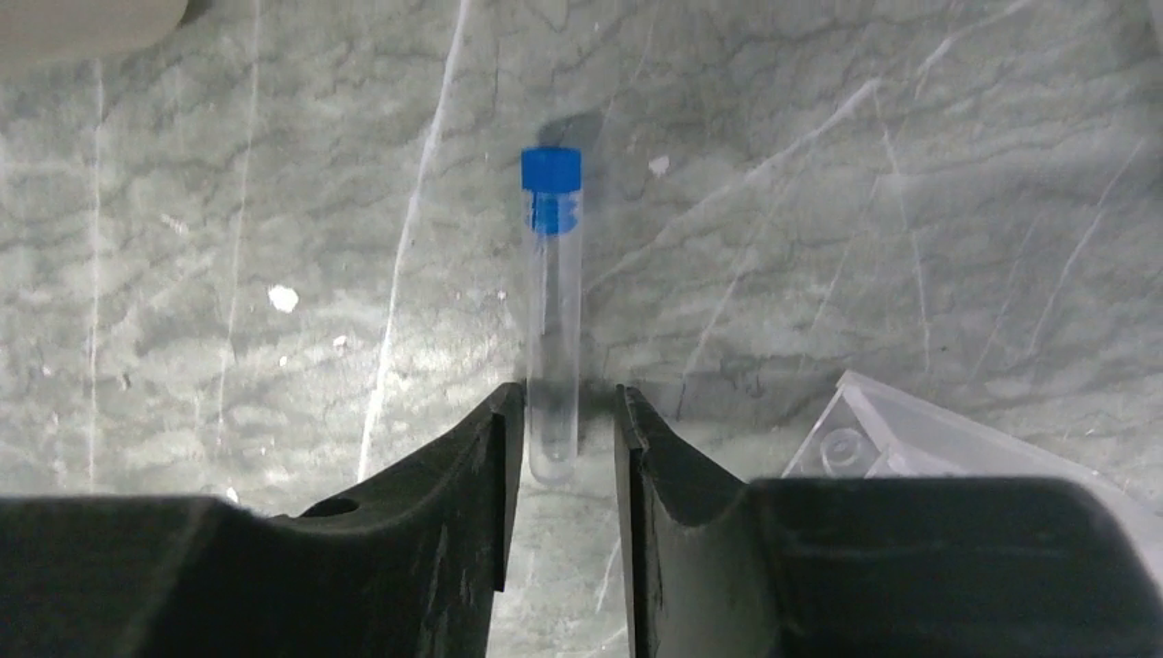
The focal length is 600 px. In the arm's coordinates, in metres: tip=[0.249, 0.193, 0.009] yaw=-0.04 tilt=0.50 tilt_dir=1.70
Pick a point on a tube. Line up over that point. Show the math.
Tube: at (550, 165)
Spot straight below the gripper: (570, 395)
Offset right in the picture ≈ -0.003 m
Offset up in the picture ≈ 0.057 m
Picture right, in the arm's axes = (cos(yaw), sin(yaw)) = (cos(-0.04), sin(-0.04)) = (0.999, -0.040)
Picture up, in the arm's axes = (-sin(yaw), cos(yaw)) = (0.040, 0.999)
Move = offset right × picture right + offset up × picture up = -0.003 × (0.999, -0.040) + 0.057 × (0.040, 0.999) = (-0.001, 0.057) m
Target = tip + move = (0.249, 0.193) + (-0.001, 0.057) = (0.248, 0.250) m
Distance to move = √((-0.001)² + 0.057²) = 0.057 m
Lined up before moving (within 0.02 m)? 0.057 ≥ 0.02, so no
